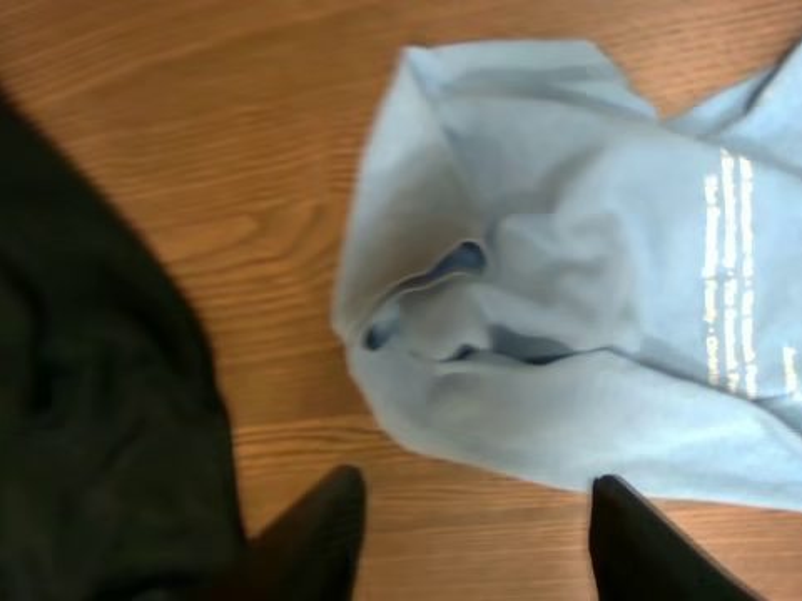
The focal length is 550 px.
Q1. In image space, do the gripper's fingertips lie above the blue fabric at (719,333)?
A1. no

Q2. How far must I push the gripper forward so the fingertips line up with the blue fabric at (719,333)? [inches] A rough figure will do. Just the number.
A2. 7

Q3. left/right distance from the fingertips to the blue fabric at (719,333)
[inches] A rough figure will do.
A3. right 5

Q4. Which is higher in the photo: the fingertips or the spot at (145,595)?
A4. the fingertips

